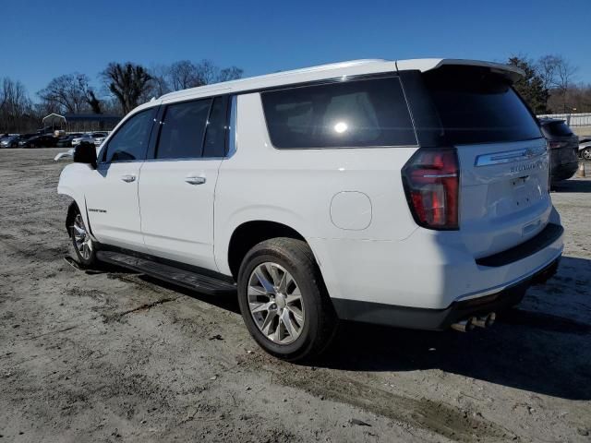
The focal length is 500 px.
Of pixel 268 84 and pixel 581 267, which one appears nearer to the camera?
pixel 268 84

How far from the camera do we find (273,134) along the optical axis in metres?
3.50

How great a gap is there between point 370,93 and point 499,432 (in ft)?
6.63

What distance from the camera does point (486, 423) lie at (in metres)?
2.74

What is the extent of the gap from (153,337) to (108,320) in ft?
2.03

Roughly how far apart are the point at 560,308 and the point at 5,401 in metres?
4.24

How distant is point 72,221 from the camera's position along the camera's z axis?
6.09 metres

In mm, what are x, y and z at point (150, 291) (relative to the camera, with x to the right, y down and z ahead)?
(-1481, 710, 5133)

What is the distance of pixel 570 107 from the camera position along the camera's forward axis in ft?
203

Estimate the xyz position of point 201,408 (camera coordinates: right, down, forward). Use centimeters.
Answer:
(-55, 109, 295)

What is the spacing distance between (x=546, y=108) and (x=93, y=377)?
6069cm

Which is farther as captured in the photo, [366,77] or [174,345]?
[174,345]

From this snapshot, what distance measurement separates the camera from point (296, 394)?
309 cm

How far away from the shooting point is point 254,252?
11.5 ft

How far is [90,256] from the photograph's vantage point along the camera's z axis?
573cm

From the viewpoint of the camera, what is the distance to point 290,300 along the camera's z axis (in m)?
3.37

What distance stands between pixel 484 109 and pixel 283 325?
1.94 meters

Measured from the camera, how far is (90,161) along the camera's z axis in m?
5.23

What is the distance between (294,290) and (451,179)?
1266 millimetres

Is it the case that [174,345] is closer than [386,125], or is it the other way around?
[386,125]

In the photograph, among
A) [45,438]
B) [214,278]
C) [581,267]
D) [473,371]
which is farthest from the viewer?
[581,267]

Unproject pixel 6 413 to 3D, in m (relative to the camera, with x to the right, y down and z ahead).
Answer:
(-1.69, 1.12, 2.94)

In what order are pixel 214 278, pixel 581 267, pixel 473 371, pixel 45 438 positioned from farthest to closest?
pixel 581 267 → pixel 214 278 → pixel 473 371 → pixel 45 438
